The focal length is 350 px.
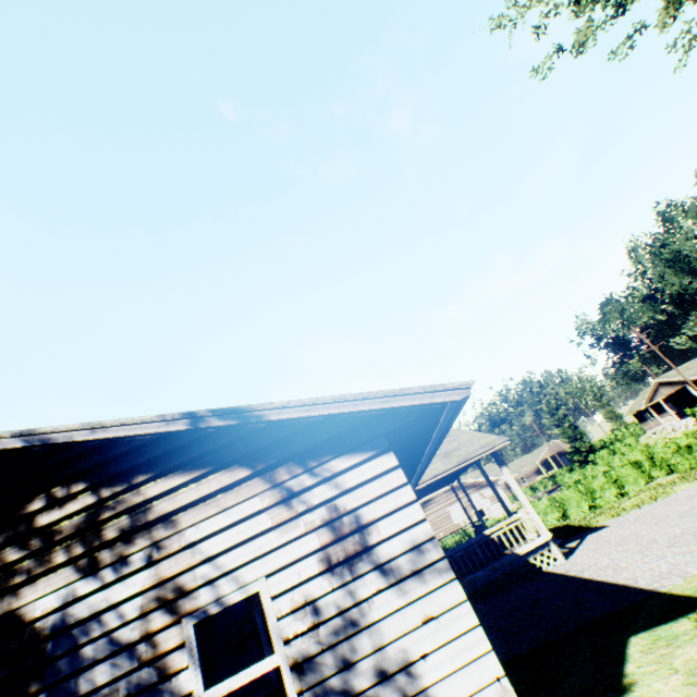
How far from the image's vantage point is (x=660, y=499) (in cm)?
1678

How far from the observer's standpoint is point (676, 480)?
18547 mm

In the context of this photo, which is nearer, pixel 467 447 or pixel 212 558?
pixel 212 558

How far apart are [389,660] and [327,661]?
0.68 metres

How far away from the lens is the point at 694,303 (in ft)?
247

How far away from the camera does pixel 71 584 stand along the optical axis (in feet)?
14.4

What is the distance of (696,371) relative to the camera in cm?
4216

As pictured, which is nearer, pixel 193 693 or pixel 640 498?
pixel 193 693

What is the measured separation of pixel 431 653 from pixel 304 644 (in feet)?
4.60

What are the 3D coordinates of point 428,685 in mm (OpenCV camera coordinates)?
(838, 3529, 3648)

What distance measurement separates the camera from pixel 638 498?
61.7 feet

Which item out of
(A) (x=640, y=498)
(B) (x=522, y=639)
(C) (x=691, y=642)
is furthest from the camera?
(A) (x=640, y=498)

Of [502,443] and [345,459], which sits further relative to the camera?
[502,443]

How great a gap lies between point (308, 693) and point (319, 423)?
2930 millimetres

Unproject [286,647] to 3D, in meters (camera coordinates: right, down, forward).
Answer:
(-0.69, 3.35, 3.90)

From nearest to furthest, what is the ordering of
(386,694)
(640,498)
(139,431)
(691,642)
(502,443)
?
1. (386,694)
2. (139,431)
3. (691,642)
4. (502,443)
5. (640,498)

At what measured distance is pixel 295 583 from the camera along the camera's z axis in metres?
4.19

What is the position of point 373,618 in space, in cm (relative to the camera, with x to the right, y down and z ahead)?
(28, 306, 396)

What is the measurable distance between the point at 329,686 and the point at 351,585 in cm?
93

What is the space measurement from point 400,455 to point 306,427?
259 cm

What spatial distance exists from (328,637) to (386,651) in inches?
25.5

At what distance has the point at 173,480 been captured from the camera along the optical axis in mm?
4898

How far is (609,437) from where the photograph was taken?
63156 millimetres
